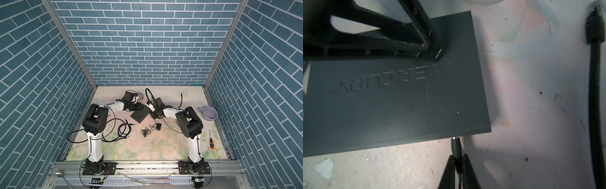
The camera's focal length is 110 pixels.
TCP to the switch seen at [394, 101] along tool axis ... 2 centimeters.
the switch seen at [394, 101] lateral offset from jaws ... Left: 5 centimeters.
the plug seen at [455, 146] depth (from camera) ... 9 centimeters.
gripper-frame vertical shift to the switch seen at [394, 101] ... Up: 4 centimeters.
